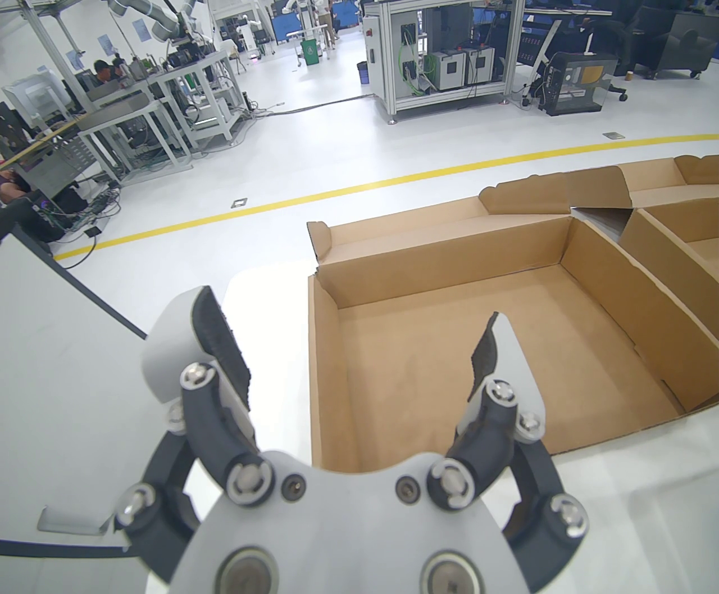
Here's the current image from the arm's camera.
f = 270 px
Give the depth of the spot at pixel (324, 131) relative to the camera.
A: 3.00m
B: 5.92m
C: 2.13m
D: 4.21m
A
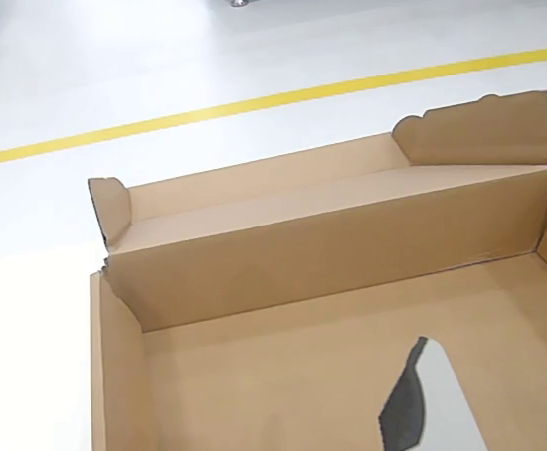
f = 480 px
Give the depth of the spot at pixel (6, 388) relative to the camera.
A: 0.83m
B: 0.50m
C: 0.30m
C
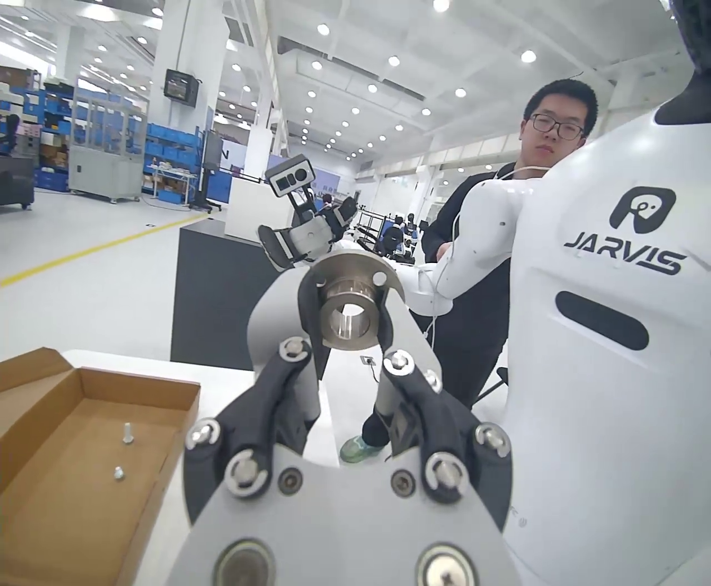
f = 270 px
Give the depth of the spot at pixel (76, 524) relative to the camera.
A: 0.29m
B: 0.58m
C: 1.15m
A
